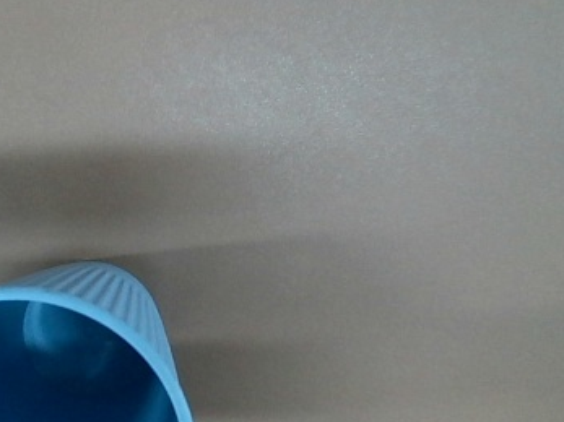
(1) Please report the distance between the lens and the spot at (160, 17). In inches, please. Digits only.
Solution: 9.2
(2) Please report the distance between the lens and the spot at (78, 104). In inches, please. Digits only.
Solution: 9.2
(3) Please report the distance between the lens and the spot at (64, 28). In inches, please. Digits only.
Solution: 9.0
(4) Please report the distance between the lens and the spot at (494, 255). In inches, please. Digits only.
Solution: 10.3
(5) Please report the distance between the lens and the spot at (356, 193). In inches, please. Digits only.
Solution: 9.9
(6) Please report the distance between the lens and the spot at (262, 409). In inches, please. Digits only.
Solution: 10.1
